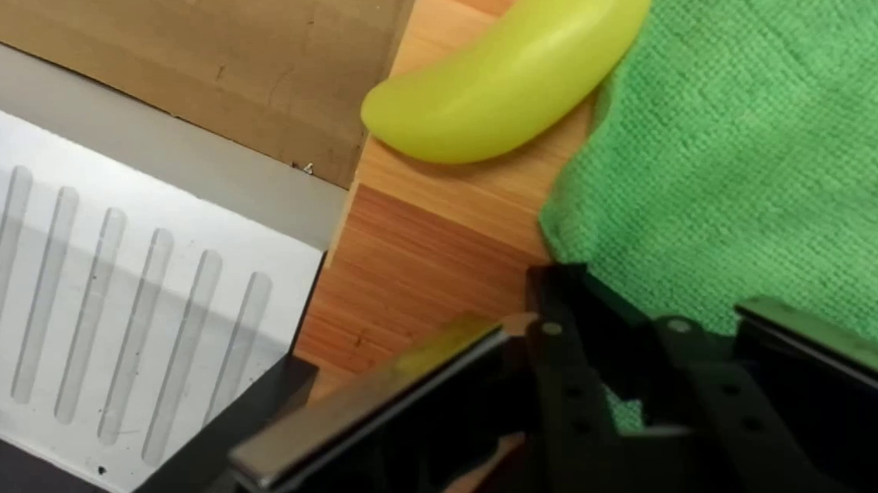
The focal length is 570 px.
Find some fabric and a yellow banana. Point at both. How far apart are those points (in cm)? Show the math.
Fabric: at (768, 142), depth ~ 15.8 cm
Yellow banana: at (514, 72), depth ~ 14.1 cm
Difference across the image ~ 7.3 cm
Depth difference = 15.8 - 14.1 = 1.7 cm
Total distance = sqrt(difference across the image**2 + depth difference**2) = sqrt(7.3**2 + 1.7**2) = 7.5 cm
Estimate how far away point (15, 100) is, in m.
0.21
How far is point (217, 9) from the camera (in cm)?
27.9
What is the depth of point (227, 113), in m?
0.29
